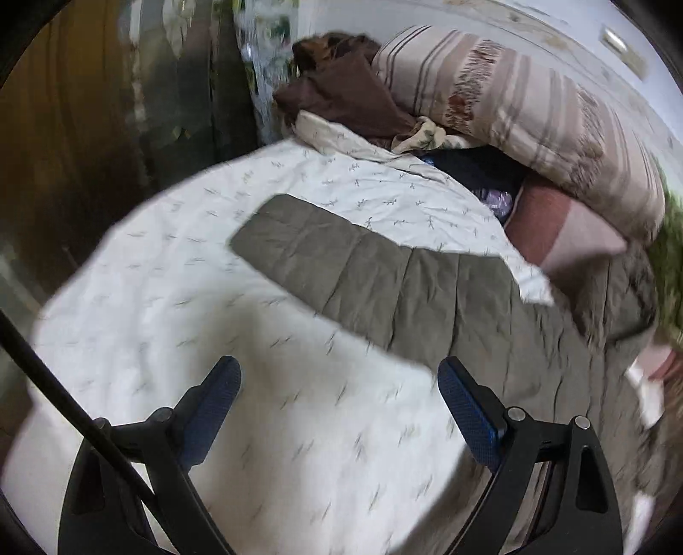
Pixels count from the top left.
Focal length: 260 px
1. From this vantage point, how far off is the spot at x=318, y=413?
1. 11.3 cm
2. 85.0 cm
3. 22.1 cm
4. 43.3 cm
3
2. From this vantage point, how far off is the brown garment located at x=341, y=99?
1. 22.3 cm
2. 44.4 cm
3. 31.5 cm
2
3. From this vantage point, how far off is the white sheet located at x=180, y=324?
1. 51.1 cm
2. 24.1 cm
2
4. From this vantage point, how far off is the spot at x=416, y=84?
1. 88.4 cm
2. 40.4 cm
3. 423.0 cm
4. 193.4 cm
2
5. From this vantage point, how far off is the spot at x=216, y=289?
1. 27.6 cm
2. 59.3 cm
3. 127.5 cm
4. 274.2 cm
1
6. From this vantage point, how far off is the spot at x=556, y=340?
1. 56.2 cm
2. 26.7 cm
2
